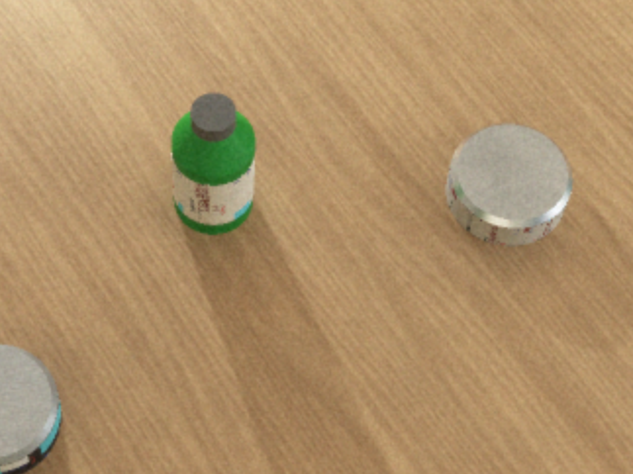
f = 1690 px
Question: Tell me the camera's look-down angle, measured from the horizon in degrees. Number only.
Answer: 62

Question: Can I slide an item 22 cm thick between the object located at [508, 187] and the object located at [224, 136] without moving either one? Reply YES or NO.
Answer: NO.

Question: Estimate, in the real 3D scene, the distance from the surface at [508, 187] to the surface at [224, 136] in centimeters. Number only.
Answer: 21

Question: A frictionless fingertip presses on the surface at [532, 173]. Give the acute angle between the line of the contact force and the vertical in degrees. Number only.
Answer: 0

